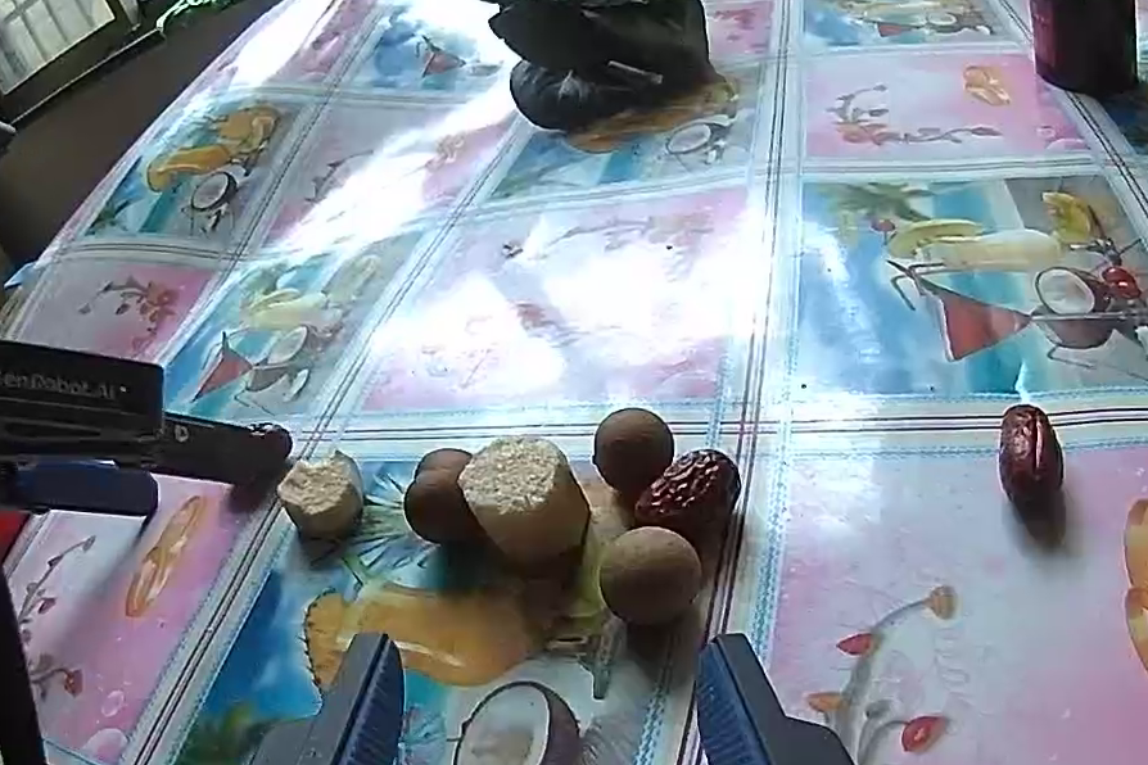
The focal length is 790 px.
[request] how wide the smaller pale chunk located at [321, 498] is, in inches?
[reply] Maybe 1.0 in.
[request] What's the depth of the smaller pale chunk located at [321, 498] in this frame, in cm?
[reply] Estimated at 23.5 cm.
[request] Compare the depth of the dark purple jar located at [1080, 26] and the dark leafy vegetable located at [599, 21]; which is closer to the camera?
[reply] The dark purple jar, by the look of it.
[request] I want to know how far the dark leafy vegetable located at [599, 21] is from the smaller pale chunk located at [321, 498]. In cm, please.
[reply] The distance is about 30.6 cm.
